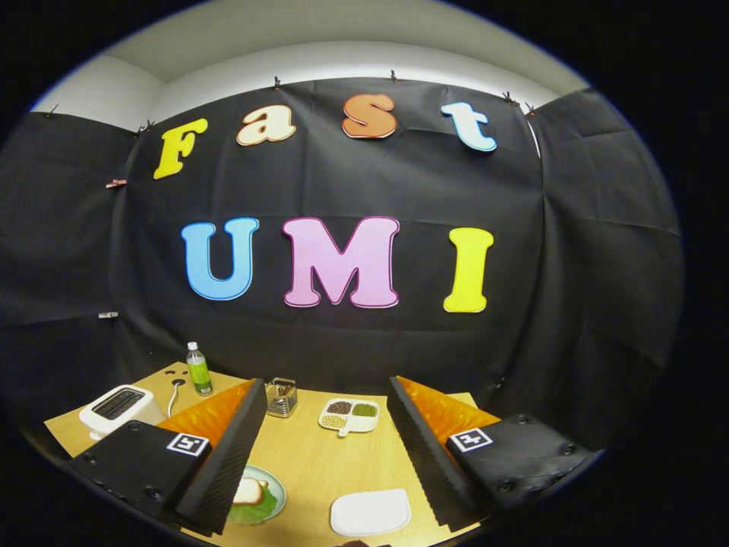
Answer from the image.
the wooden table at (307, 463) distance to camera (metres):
0.384
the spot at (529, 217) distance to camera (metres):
0.753
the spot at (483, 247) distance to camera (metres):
0.757
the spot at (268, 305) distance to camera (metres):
0.769
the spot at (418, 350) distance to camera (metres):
0.781
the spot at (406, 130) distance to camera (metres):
0.728
